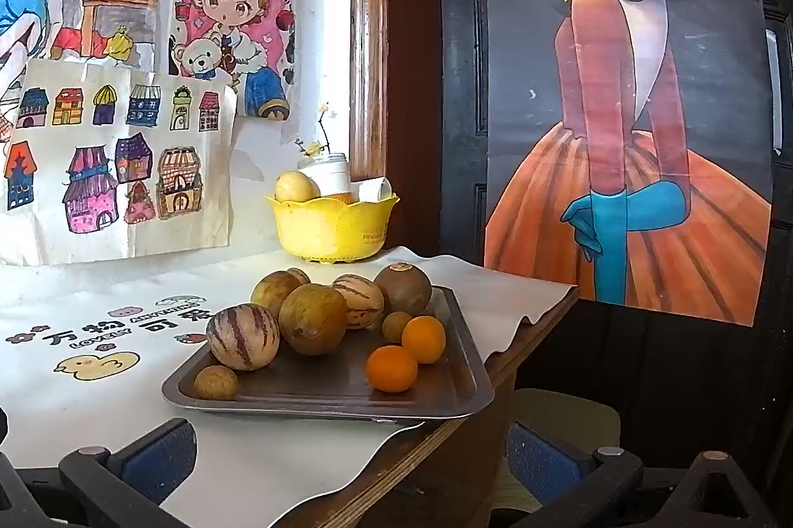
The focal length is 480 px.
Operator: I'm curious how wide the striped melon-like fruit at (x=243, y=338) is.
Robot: 5.2 cm
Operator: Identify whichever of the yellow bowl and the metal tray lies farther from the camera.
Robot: the yellow bowl
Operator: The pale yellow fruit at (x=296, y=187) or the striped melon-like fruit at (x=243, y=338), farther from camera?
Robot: the pale yellow fruit
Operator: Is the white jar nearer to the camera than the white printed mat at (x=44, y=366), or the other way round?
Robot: the white printed mat
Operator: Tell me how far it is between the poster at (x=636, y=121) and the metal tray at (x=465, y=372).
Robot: 75.0 cm
